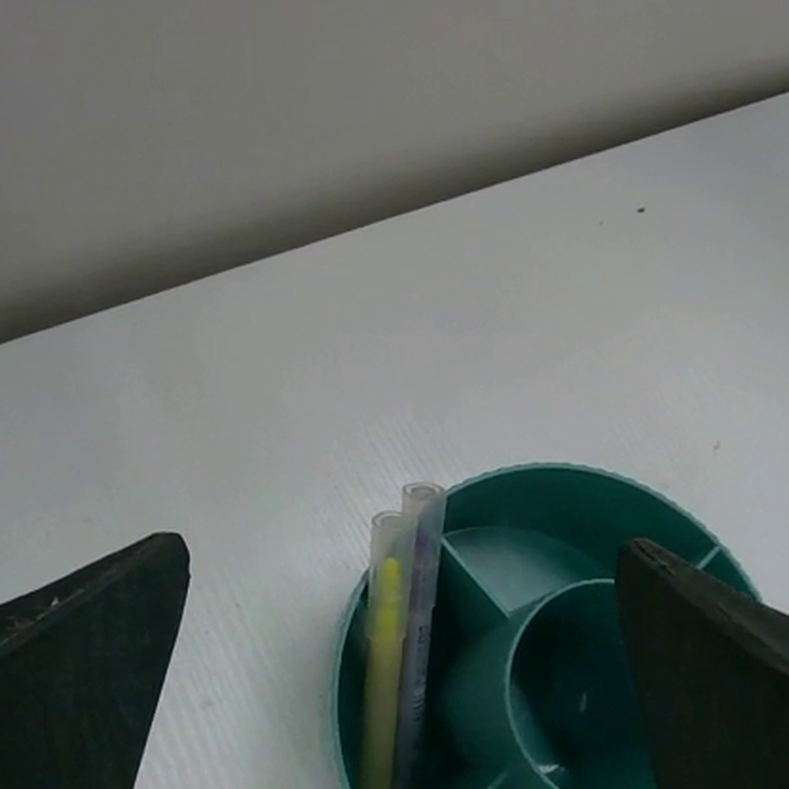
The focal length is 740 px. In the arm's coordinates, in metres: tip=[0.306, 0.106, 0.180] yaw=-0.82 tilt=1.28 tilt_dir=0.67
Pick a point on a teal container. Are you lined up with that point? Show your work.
Teal container: at (585, 497)
Where the gripper would land if it went straight down: (309, 660)
Error right in the picture: about 0.085 m
Error up in the picture: about 0.048 m
Picture right, in the arm's axes = (cos(yaw), sin(yaw)) = (cos(-0.82), sin(-0.82)) = (0.682, -0.731)
Picture up, in the arm's axes = (-sin(yaw), cos(yaw)) = (0.731, 0.682)
Move = error right * picture right + error up * picture up = 0.085 * (0.682, -0.731) + 0.048 * (0.731, 0.682) = (0.093, -0.029) m
New position = tip + move = (0.306, 0.106) + (0.093, -0.029) = (0.399, 0.077) m
Distance to move = sqrt(0.093^2 + (-0.029)^2) = 0.097 m
Lined up (within 0.02 m)? 0.097 >= 0.02, so no
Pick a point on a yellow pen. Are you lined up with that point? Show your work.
Yellow pen: at (380, 664)
Where the gripper would land if it went straight down: (309, 660)
Error right in the picture: about 0.012 m
Error up in the picture: about -0.012 m
Picture right, in the arm's axes = (cos(yaw), sin(yaw)) = (cos(-0.82), sin(-0.82)) = (0.682, -0.731)
Picture up, in the arm's axes = (-sin(yaw), cos(yaw)) = (0.731, 0.682)
Move = error right * picture right + error up * picture up = 0.012 * (0.682, -0.731) + (-0.012) * (0.731, 0.682) = (-0.001, -0.017) m
New position = tip + move = (0.306, 0.106) + (-0.001, -0.017) = (0.305, 0.089) m
Distance to move = sqrt((-0.001)^2 + (-0.017)^2) = 0.017 m
Lined up (within 0.02 m)? 0.017 < 0.02, so yes
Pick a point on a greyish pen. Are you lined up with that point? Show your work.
Greyish pen: at (418, 626)
Where the gripper would land if it went straight down: (309, 660)
Error right in the picture: about 0.022 m
Error up in the picture: about -0.001 m
Picture right, in the arm's axes = (cos(yaw), sin(yaw)) = (cos(-0.82), sin(-0.82)) = (0.682, -0.731)
Picture up, in the arm's axes = (-sin(yaw), cos(yaw)) = (0.731, 0.682)
Move = error right * picture right + error up * picture up = 0.022 * (0.682, -0.731) + (-0.001) * (0.731, 0.682) = (0.014, -0.017) m
New position = tip + move = (0.306, 0.106) + (0.014, -0.017) = (0.320, 0.089) m
Distance to move = sqrt(0.014^2 + (-0.017)^2) = 0.022 m
Lined up (within 0.02 m)? 0.022 >= 0.02, so no
